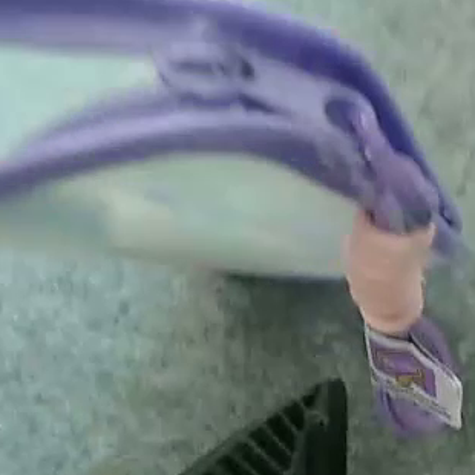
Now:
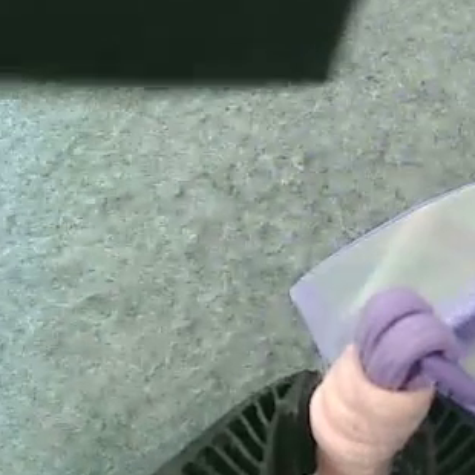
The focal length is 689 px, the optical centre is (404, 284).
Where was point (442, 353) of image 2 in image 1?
moved
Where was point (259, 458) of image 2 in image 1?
on the gripper
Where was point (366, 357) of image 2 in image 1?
moved
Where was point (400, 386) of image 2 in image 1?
moved
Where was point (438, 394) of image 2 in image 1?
on the gripper
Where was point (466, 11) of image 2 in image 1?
out of view
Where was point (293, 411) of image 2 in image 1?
on the gripper
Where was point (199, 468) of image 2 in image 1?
on the gripper
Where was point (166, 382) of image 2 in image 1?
out of view
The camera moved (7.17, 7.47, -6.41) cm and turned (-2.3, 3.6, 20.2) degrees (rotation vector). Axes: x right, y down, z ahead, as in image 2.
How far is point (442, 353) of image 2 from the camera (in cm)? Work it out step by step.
Same point in image 1: it moved, so can't triangulate
Estimated depth ≈ 11.0 cm
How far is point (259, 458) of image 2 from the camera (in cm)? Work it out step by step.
Same point in image 1: it moves with the camera, so can't triangulate
Estimated depth ≈ 10.8 cm
